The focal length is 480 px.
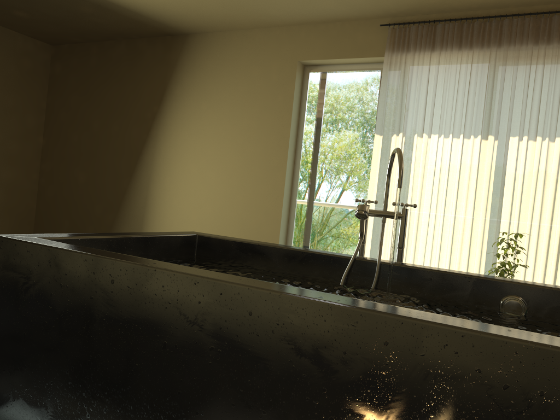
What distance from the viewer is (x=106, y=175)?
5758 millimetres

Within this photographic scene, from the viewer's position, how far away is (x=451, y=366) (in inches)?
36.4

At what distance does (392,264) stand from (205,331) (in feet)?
2.78

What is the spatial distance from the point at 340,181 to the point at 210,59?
6.36 ft

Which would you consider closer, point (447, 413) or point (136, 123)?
point (447, 413)

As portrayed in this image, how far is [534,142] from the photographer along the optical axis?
12.1ft

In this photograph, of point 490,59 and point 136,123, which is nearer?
point 490,59

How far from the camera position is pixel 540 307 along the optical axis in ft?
5.62

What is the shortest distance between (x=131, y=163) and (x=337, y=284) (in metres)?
4.15

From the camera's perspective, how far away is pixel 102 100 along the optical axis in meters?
5.84

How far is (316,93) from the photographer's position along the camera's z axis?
15.6 ft

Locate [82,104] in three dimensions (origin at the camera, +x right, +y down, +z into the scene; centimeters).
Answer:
(-244, -121, 599)

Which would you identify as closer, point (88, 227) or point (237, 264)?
point (237, 264)

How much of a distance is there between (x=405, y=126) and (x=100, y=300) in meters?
3.32

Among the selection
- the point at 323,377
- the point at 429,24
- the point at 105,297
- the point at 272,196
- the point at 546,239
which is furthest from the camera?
the point at 272,196

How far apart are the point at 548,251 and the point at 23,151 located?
585 centimetres

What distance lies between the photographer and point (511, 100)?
3760 millimetres

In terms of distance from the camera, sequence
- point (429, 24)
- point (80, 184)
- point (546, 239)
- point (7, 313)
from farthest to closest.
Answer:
point (80, 184)
point (429, 24)
point (546, 239)
point (7, 313)

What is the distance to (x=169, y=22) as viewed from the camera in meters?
4.96

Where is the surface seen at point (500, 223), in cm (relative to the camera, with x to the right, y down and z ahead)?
(171, 16, 376)

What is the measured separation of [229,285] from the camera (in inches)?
45.6

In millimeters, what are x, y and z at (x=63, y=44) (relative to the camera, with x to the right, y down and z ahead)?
(-2771, -2020, 6197)

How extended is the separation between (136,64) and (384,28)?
291 cm
